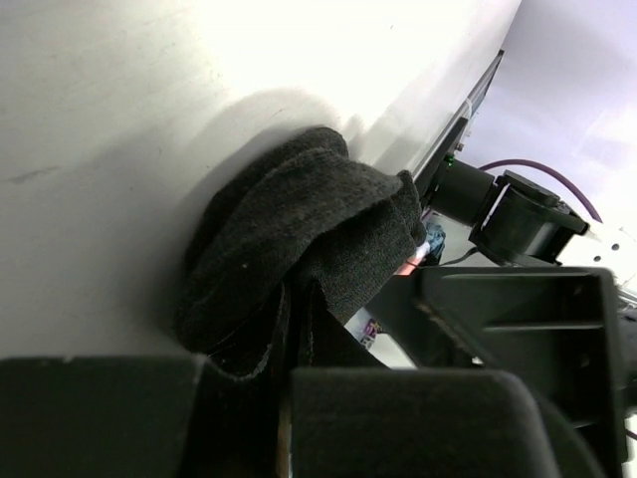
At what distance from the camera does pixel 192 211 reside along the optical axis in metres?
0.089

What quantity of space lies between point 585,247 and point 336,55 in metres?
0.380

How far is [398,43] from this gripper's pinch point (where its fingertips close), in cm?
10.6

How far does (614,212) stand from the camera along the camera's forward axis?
2.128 ft

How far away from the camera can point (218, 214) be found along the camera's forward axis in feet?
0.324

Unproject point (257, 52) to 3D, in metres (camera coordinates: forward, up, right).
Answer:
(0.082, 0.040, -0.013)

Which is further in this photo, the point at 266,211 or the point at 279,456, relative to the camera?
the point at 266,211

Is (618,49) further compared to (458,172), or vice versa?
(618,49)

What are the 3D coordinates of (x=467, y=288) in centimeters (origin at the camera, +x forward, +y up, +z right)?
(15.7, -1.9, 6.1)

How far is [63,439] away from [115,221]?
1.85 inches

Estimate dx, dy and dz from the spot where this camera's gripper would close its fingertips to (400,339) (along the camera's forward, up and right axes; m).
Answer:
(0.048, -0.032, 0.048)

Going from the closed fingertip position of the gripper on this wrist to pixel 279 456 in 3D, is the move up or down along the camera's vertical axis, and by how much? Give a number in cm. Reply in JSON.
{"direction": "down", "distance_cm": 2.2}

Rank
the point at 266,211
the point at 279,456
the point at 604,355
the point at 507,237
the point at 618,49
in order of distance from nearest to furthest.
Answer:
the point at 279,456 → the point at 266,211 → the point at 604,355 → the point at 507,237 → the point at 618,49

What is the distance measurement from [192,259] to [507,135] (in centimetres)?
69.6

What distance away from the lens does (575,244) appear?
383mm

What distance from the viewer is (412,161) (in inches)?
12.94

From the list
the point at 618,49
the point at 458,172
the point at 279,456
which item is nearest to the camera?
the point at 279,456

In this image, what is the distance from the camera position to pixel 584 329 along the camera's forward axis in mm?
163

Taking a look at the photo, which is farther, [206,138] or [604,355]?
[604,355]

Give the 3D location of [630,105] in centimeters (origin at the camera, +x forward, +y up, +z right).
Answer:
(54.5, 19.3, 44.3)

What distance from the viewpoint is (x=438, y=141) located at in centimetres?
41.8

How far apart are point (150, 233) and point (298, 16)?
59 millimetres

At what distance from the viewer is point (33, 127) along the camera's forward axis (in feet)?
0.162

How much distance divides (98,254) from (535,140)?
2.377ft

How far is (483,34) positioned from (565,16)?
0.931ft

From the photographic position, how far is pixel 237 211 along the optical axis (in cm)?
10.2

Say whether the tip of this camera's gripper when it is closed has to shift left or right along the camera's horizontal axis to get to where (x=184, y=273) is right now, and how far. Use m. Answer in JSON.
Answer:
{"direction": "left", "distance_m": 0.028}
